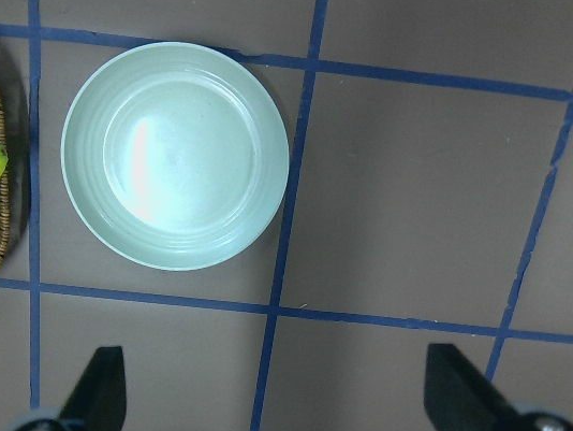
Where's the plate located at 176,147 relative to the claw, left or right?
left
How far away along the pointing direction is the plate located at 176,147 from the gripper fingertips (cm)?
30.5 centimeters
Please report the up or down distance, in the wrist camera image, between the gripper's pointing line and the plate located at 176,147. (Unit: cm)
5.3 centimeters up
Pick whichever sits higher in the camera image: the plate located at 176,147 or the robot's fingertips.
the plate located at 176,147
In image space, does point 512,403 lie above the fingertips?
no
